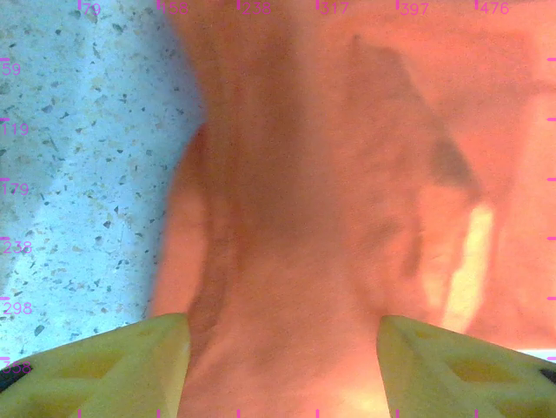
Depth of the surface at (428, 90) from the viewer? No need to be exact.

From the viewpoint of this photo, the surface at (428, 90) is 19 cm away.

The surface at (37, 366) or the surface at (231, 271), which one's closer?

Of the surface at (231, 271) and the surface at (37, 366), the shallower in depth is the surface at (37, 366).

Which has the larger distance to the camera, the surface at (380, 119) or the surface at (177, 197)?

Between the surface at (380, 119) and the surface at (177, 197), the greater distance from the camera belongs to the surface at (380, 119).

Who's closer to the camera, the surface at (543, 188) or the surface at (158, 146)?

Looking at the surface at (543, 188) and the surface at (158, 146), the camera sits closer to the surface at (158, 146).

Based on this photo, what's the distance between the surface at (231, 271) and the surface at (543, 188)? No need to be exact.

Measured point to point, the surface at (231, 271) and the surface at (543, 188) are 21 cm apart.

